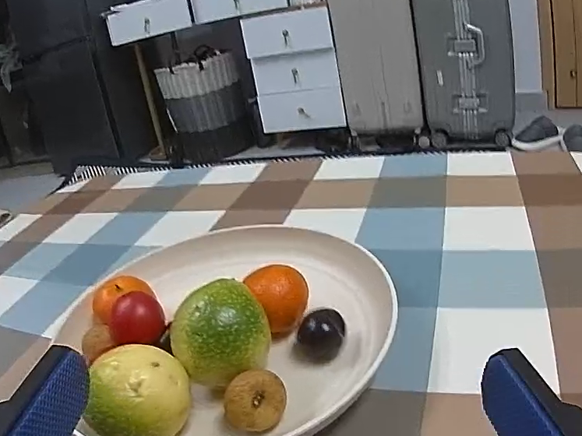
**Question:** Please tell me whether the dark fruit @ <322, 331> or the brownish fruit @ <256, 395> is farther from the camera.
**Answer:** dark fruit

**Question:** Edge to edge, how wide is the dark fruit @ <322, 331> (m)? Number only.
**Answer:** 0.027

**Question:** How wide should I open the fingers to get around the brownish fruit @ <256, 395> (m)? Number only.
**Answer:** 0.030

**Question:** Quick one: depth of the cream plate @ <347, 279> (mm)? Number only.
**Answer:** 321

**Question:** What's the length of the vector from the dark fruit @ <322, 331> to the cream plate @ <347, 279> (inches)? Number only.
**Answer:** 2.7

